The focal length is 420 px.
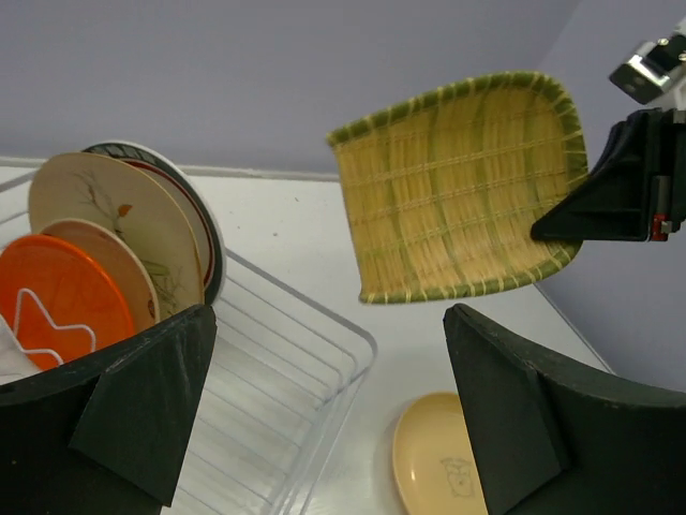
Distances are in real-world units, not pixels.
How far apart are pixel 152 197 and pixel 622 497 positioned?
371 mm

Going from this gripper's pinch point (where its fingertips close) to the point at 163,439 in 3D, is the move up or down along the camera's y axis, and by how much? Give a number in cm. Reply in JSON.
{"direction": "down", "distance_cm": 2.8}

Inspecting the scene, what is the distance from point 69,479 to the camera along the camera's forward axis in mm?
70

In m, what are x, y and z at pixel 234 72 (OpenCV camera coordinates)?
(-0.169, -0.289, 0.631)

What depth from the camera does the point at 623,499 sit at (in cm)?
6.0

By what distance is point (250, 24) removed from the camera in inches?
23.15

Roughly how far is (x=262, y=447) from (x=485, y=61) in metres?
0.79

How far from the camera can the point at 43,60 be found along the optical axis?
1.708ft

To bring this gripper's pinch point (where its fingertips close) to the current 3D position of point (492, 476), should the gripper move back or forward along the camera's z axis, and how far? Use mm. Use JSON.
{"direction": "back", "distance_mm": 46}

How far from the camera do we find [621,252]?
768 millimetres

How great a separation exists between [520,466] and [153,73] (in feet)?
2.17

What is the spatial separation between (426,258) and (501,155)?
110mm

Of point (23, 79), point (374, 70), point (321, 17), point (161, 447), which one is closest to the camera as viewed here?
point (161, 447)

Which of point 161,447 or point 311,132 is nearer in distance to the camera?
point 161,447

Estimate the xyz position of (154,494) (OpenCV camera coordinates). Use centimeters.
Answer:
(-4.6, 5.6, 10.0)

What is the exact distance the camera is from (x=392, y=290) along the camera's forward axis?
0.30 meters

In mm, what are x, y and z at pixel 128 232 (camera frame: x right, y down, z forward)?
(-206, -30, 394)

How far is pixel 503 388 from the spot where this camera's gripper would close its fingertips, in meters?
0.07

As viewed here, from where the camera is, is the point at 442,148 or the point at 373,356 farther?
the point at 373,356

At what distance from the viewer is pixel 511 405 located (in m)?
0.09

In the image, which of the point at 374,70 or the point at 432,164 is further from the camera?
the point at 374,70

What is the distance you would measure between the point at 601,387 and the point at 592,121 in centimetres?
89.2

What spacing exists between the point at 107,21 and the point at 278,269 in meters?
0.38

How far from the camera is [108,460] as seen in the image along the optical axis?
81mm

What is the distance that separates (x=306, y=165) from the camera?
832 mm

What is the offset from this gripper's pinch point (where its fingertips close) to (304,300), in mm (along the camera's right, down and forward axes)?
(-51, 36, 435)

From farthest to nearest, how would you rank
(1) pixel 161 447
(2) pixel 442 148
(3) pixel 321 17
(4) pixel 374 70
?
1. (4) pixel 374 70
2. (3) pixel 321 17
3. (2) pixel 442 148
4. (1) pixel 161 447
